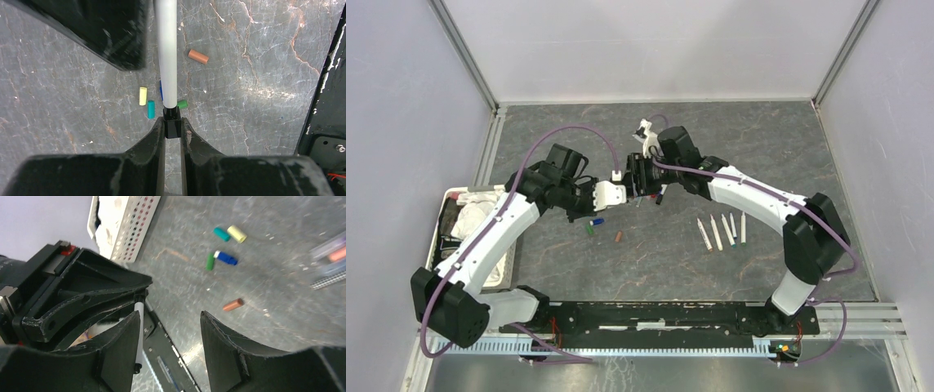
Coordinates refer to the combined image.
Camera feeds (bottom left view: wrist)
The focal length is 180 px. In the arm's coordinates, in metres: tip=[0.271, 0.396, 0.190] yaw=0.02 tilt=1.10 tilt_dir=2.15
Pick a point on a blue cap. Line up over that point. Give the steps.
Blue cap: at (225, 258)
Spot straight below the gripper: (253, 302)
Gap right in the picture ≈ -0.043 m
Gap up in the picture ≈ 0.072 m
Picture right, in the arm's axes = (cos(yaw), sin(yaw)) = (cos(0.02), sin(0.02)) = (1.000, 0.020)
Picture up, in the arm's axes = (-sin(yaw), cos(yaw)) = (-0.020, 1.000)
Move = gap right × picture right + gap up × picture up = -0.043 × (1.000, 0.020) + 0.072 × (-0.020, 1.000) = (-0.044, 0.071) m
New position = tip + move = (0.271, 0.396) + (-0.044, 0.071) = (0.227, 0.467) m
Length of the move = √((-0.044)² + 0.071²) = 0.084 m
Lined up before moving (within 0.02 m)? 0.084 ≥ 0.02, so no
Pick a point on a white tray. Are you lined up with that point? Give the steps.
White tray: at (134, 229)
Spot straight below the gripper: (253, 302)
Gap right in the picture ≈ -0.274 m
Gap up in the picture ≈ 0.170 m
Picture right, in the arm's axes = (cos(yaw), sin(yaw)) = (cos(0.02), sin(0.02)) = (1.000, 0.020)
Picture up, in the arm's axes = (-sin(yaw), cos(yaw)) = (-0.020, 1.000)
Move = gap right × picture right + gap up × picture up = -0.274 × (1.000, 0.020) + 0.170 × (-0.020, 1.000) = (-0.277, 0.165) m
New position = tip + move = (0.271, 0.396) + (-0.277, 0.165) = (-0.006, 0.561) m
Length of the move = √((-0.277)² + 0.165²) = 0.322 m
Lined up (within 0.02 m)? 0.322 ≥ 0.02, so no
